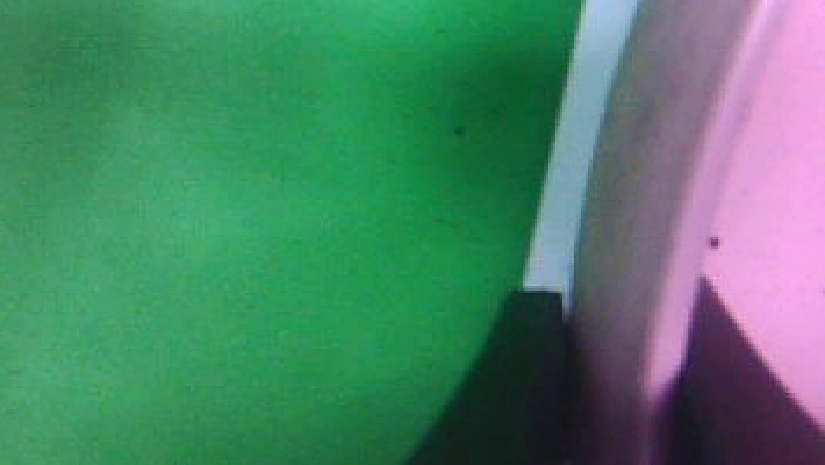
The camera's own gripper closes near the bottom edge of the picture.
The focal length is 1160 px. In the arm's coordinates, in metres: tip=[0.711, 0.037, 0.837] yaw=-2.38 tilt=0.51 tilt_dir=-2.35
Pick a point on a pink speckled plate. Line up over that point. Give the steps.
Pink speckled plate: pixel (821, 101)
Spot straight below the gripper: (329, 135)
Error right in the image ≈ 0.023 m
Error up in the image ≈ 0.033 m
Image right, in the arm's axes = (cos(yaw), sin(yaw)) = (cos(-2.38), sin(-2.38)) = (-0.724, -0.690)
Image up, in the arm's axes = (-sin(yaw), cos(yaw)) = (0.690, -0.724)
Move = error right × image right + error up × image up = 0.023 × (-0.724, -0.690) + 0.033 × (0.690, -0.724) = (0.006, -0.040) m
New position = tip + move = (0.711, 0.037) + (0.006, -0.040) = (0.717, -0.003) m
Length of the move = √(0.006² + (-0.040)²) = 0.040 m
Lined up already (within 0.02 m)? 0.040 ≥ 0.02, so no
